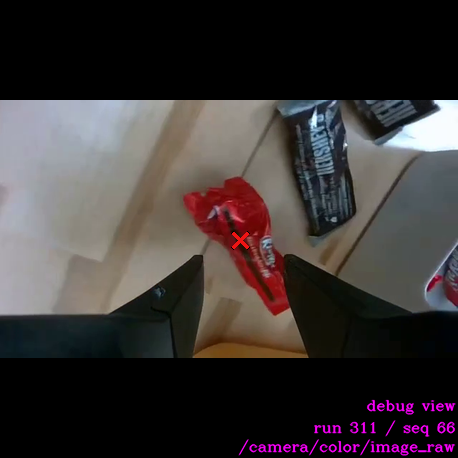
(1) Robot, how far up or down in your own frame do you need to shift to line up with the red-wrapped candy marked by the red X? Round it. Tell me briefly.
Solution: I'd say 1 centimetre up.
